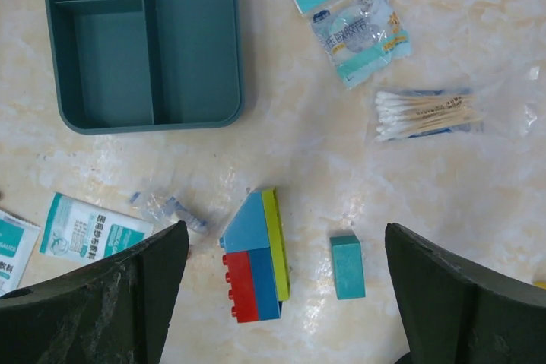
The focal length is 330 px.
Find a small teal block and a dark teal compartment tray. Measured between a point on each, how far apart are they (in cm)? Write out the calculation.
Small teal block: pixel (344, 245), depth ≈ 28.4 cm
Dark teal compartment tray: pixel (147, 52), depth ≈ 27.7 cm
Gap in the image plane ≈ 23.5 cm
Depth gap = 28.4 − 27.7 = 0.7 cm
Distance = √(gap in the image plane² + depth gap²) = √(23.5² + 0.7²) = 23.5 cm
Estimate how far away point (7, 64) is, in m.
0.296
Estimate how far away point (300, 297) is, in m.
0.315
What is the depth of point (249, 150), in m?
0.301
